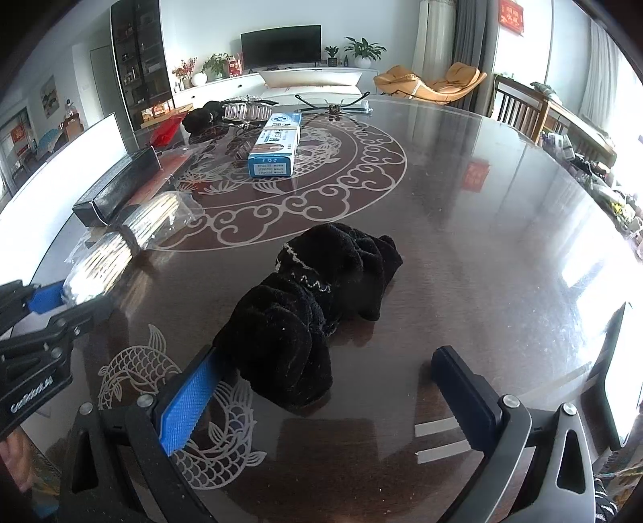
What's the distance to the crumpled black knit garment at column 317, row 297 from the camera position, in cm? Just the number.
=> 10.0
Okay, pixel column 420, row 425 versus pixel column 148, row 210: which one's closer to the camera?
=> pixel column 420, row 425
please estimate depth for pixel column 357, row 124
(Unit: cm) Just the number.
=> 30.5
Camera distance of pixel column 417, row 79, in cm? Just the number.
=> 127.5
